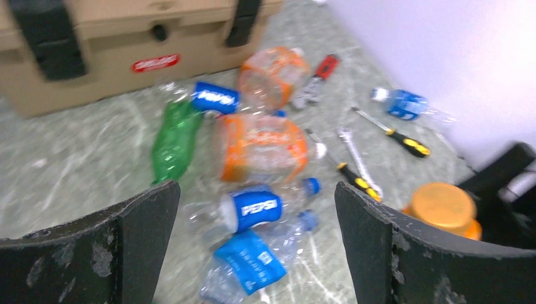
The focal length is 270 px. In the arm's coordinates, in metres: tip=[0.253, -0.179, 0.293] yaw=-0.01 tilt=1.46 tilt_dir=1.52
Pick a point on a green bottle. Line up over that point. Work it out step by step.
Green bottle: pixel (174, 147)
Spot straight below the gripper: (199, 269)
Gap right in the picture: about -0.064 m
Gap up in the picture: about 0.153 m
Picture right, in the arm's axes = (cos(yaw), sin(yaw)) = (cos(-0.01), sin(-0.01)) = (1.000, -0.010)
Picture up, in the arm's axes = (-sin(yaw), cos(yaw)) = (0.010, 1.000)
Move = gap right * picture right + gap up * picture up = -0.064 * (1.000, -0.010) + 0.153 * (0.010, 1.000) = (-0.062, 0.154) m
Target = tip + move = (0.253, -0.179) + (-0.062, 0.154) = (0.191, -0.025) m
Distance to move = sqrt((-0.062)^2 + 0.154^2) = 0.166 m
Lined up before moving (within 0.02 m)? 0.166 >= 0.02, so no
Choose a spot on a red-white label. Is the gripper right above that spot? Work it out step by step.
Red-white label: pixel (155, 63)
Spot straight below the gripper: (199, 269)
Gap right in the picture: about -0.119 m
Gap up in the picture: about 0.291 m
Picture right, in the arm's axes = (cos(yaw), sin(yaw)) = (cos(-0.01), sin(-0.01)) = (1.000, -0.010)
Picture up, in the arm's axes = (-sin(yaw), cos(yaw)) = (0.010, 1.000)
Move = gap right * picture right + gap up * picture up = -0.119 * (1.000, -0.010) + 0.291 * (0.010, 1.000) = (-0.116, 0.292) m
Target = tip + move = (0.253, -0.179) + (-0.116, 0.292) = (0.137, 0.113) m
Distance to move = sqrt((-0.116)^2 + 0.292^2) = 0.314 m
Lined up (within 0.02 m)? 0.314 >= 0.02, so no
